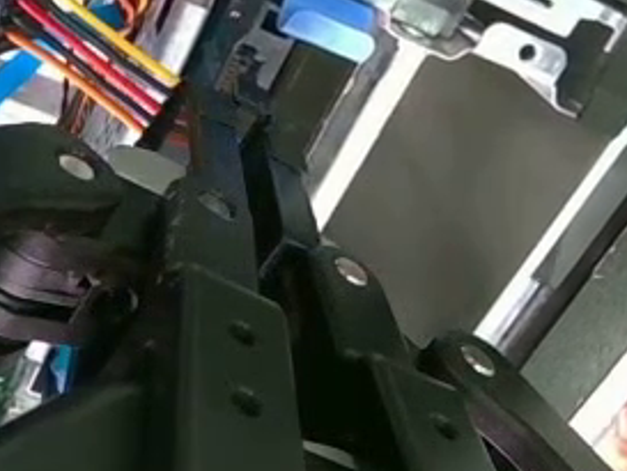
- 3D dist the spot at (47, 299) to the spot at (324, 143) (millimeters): 82
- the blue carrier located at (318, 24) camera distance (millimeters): 158
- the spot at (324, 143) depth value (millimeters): 179
